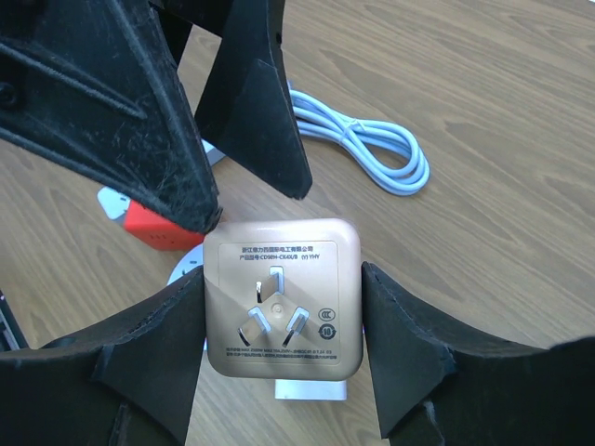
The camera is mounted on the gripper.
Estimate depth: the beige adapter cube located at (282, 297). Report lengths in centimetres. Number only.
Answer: 12.7
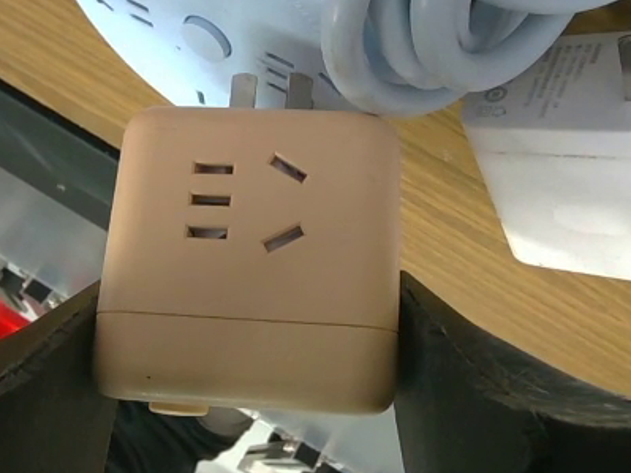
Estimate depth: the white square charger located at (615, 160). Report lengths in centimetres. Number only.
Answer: 13.2
